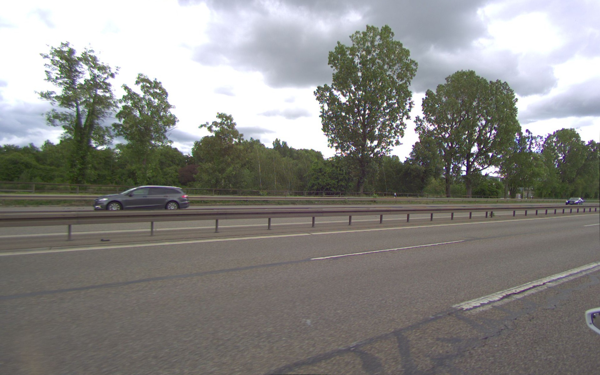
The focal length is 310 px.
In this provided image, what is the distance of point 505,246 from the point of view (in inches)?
332

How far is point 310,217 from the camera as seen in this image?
14.6 metres

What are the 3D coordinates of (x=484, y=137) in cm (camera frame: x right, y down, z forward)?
(3440, -948, 5805)

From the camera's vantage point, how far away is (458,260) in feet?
21.8

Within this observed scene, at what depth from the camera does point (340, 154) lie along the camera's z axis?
145ft

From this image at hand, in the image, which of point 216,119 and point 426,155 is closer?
point 216,119

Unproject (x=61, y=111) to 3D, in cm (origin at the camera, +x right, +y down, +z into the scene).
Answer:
(-2136, -665, 2728)

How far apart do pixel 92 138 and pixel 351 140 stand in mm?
29232

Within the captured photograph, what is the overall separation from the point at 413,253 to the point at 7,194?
2382 cm

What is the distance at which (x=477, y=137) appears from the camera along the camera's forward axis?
58.0m

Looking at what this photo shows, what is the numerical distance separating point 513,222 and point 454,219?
8.79ft

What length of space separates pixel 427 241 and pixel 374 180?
4606 centimetres

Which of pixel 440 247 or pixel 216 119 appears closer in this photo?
pixel 440 247

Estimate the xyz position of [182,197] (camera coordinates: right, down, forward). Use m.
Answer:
(-7.01, 0.46, 18.01)

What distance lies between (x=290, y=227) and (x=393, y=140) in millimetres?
36613

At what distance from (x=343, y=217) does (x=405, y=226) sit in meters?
3.65

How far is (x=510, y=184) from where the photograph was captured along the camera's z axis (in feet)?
251

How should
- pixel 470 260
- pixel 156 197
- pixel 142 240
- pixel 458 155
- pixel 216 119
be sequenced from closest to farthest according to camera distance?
1. pixel 470 260
2. pixel 142 240
3. pixel 156 197
4. pixel 216 119
5. pixel 458 155

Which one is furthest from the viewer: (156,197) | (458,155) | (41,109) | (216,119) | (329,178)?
(458,155)

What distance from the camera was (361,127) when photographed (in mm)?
44868

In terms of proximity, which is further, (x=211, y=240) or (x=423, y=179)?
(x=423, y=179)

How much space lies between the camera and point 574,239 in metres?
10.2

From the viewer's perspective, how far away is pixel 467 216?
18658 mm
